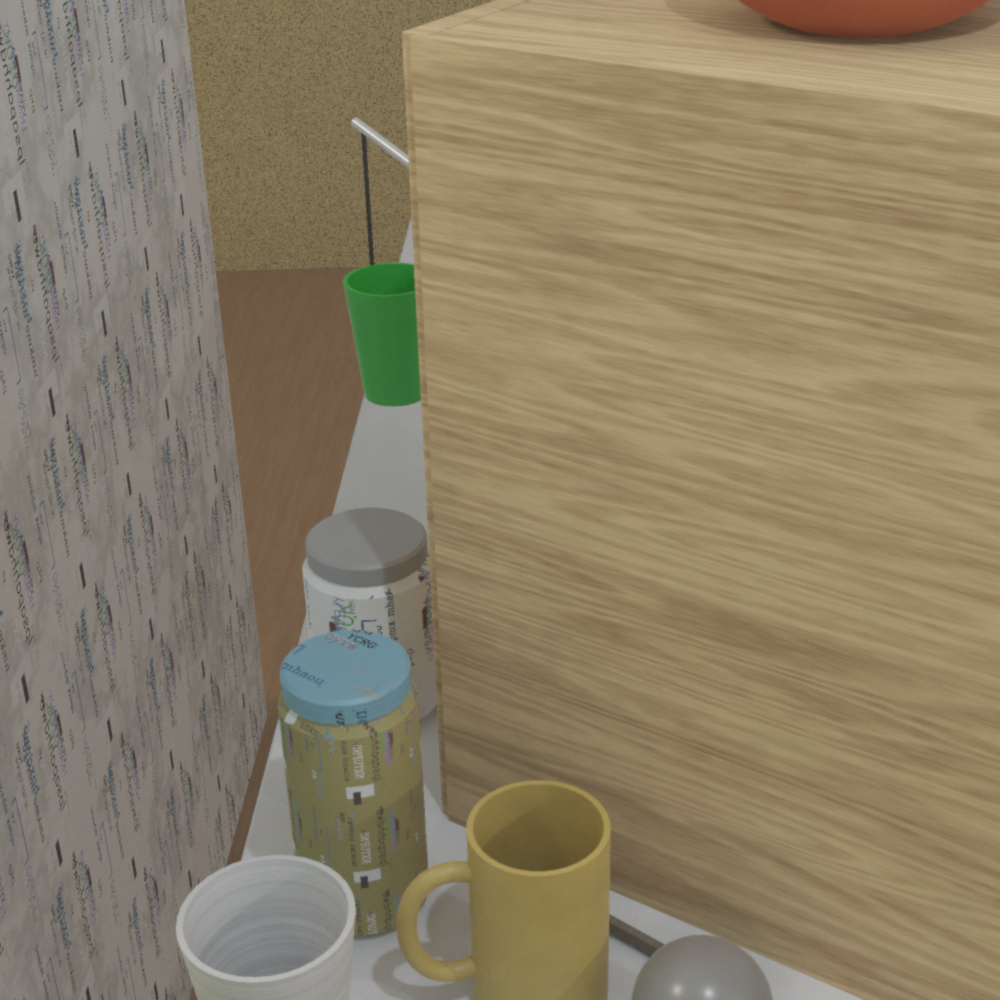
Operator: I'd like to know which is nearer the camera: the cup at (385,331) or the jar at (355,766).
Robot: Checking the cup at (385,331) against the jar at (355,766), the one with less depth is the jar.
Operator: How far away from the viewer does the spot at (655,872) sit?
Robot: The distance between the lens and the spot at (655,872) is 837 mm.
Operator: Of the spot at (327,779) and the spot at (653,248), which sits deeper in the scene?
Robot: Depth comparison of the spot at (327,779) and the spot at (653,248): the farther is the spot at (327,779).
Operator: how about the mug at (522,909), is it farther than 1300 mm from the camera
Return a boolean.
Robot: false
Operator: What distance separates the spot at (241,370) from the camera?
Robot: The camera is separated from the spot at (241,370) by 3345 mm.
Operator: Let me know the depth of the spot at (882,827).
Robot: The spot at (882,827) has a depth from the camera of 738 mm.
Operator: How much is the distance from the cup at (385,331) to the mug at (522,909)?
Robot: Straight-line distance, the cup at (385,331) to the mug at (522,909): 542 mm.
Operator: I'd like to know which is nearer the camera: the spot at (2,708) or the spot at (369,928).
Robot: Looking at the spot at (2,708) and the spot at (369,928), the camera sits closer to the spot at (369,928).
